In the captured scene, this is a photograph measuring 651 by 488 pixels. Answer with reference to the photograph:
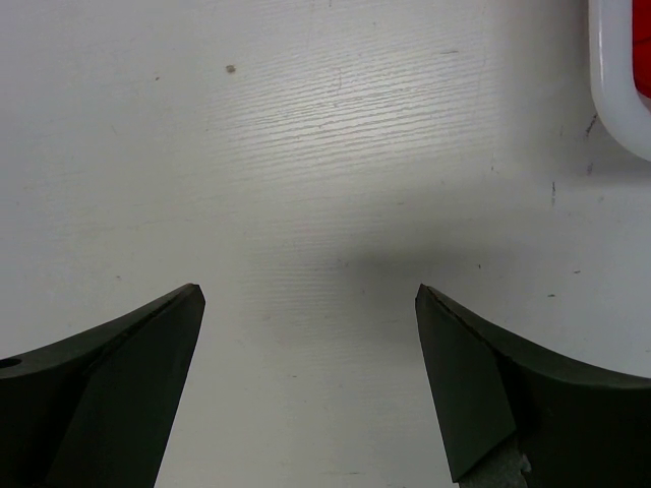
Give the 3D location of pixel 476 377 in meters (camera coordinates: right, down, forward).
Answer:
(0.036, 0.030, 0.093)

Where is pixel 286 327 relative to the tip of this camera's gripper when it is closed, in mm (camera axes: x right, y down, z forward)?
(-24, 43, 157)

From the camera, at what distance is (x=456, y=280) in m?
0.276

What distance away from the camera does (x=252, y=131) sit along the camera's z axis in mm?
276

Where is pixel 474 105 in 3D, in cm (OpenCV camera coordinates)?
(9.3, -9.1, 24.8)

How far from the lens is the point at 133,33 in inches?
10.80

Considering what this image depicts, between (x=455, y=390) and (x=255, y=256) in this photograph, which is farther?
(x=255, y=256)

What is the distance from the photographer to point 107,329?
0.320 ft

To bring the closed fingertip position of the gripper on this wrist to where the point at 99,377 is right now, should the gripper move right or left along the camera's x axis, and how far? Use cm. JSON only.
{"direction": "left", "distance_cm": 4.1}

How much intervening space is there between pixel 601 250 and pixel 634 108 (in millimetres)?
137

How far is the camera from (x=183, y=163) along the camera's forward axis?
290 mm

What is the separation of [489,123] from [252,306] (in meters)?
0.210

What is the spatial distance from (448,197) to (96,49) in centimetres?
26.9

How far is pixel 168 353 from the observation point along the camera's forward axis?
0.118 m

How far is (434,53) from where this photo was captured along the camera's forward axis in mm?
246

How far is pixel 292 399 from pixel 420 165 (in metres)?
0.206

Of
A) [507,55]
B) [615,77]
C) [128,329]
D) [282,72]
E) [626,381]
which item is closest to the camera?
[626,381]

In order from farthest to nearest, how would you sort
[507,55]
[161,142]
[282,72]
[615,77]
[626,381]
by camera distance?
[161,142] > [282,72] > [507,55] > [615,77] > [626,381]

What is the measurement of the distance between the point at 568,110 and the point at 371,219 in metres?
0.137

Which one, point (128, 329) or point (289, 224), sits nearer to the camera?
point (128, 329)

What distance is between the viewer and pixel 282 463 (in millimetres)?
337

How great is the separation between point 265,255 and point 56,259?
18.3 centimetres

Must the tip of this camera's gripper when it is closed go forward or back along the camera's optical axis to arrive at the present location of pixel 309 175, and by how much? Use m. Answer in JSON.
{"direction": "forward", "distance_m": 0.127}

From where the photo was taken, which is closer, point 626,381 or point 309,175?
point 626,381

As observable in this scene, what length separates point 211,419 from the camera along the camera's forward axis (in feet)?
1.112

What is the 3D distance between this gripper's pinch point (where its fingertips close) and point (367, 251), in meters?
0.138

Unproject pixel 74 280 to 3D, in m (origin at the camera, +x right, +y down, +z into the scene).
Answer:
(-0.210, 0.025, 0.330)
